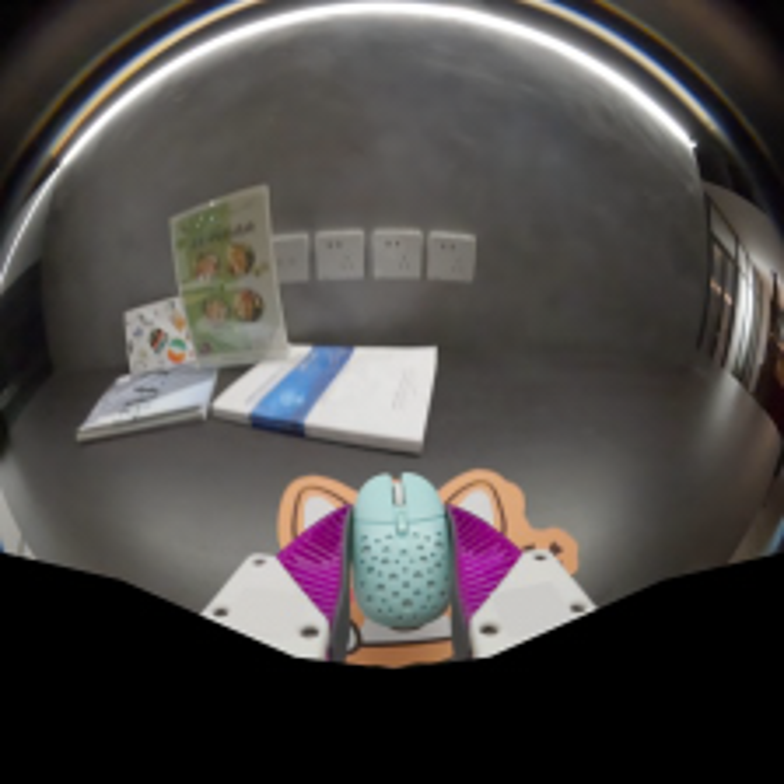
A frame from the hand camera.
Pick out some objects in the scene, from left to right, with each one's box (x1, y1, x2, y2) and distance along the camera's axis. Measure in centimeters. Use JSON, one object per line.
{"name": "white patterned card", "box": [126, 298, 196, 374], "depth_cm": 51.9}
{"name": "white wall socket", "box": [273, 234, 312, 284], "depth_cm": 50.4}
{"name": "orange cartoon mouse pad", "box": [276, 469, 578, 668], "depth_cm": 28.6}
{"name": "white wall socket", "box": [315, 231, 364, 280], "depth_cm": 51.3}
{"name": "white wall socket", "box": [371, 228, 424, 280], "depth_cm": 51.7}
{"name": "white wall socket", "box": [427, 231, 476, 284], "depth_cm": 52.2}

